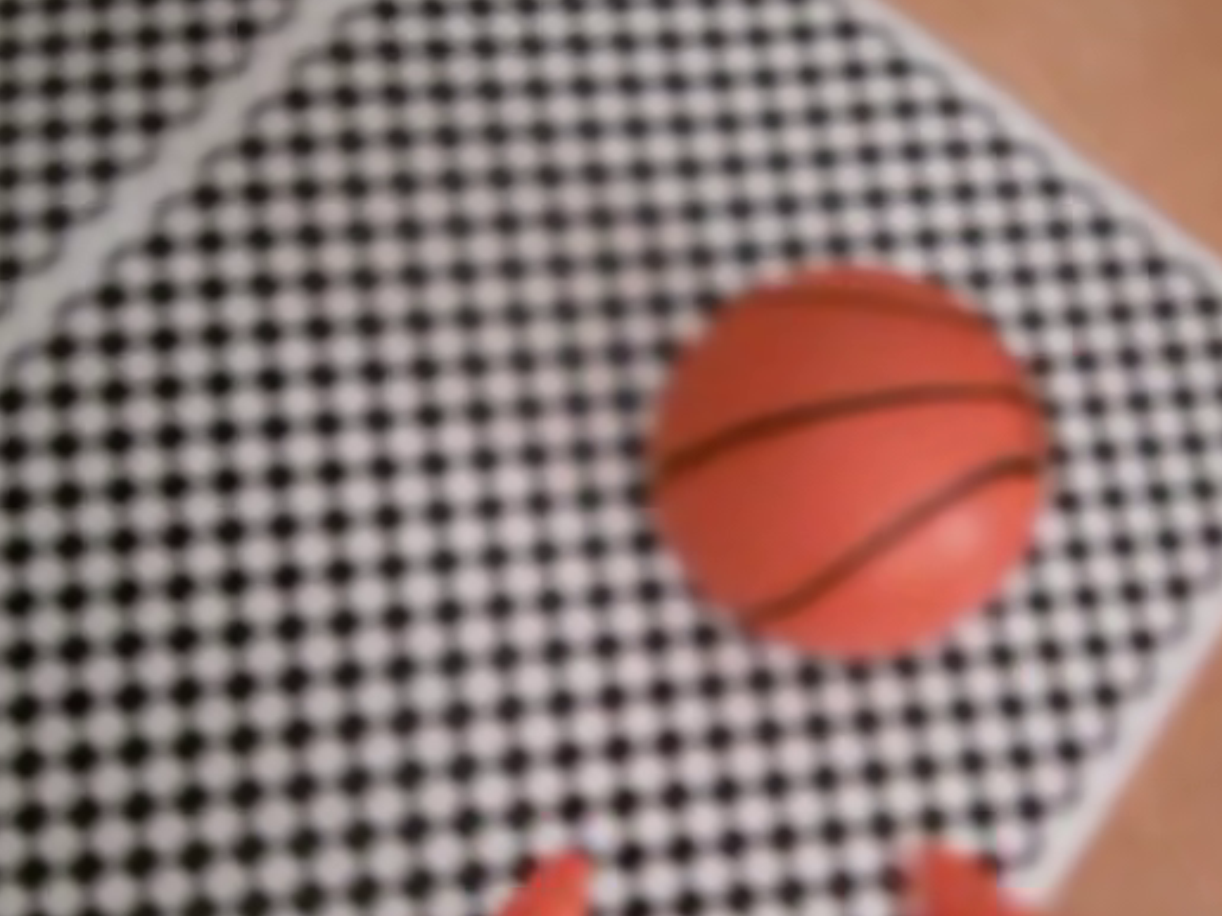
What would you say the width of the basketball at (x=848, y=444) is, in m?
0.05
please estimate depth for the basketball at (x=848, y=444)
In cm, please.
11
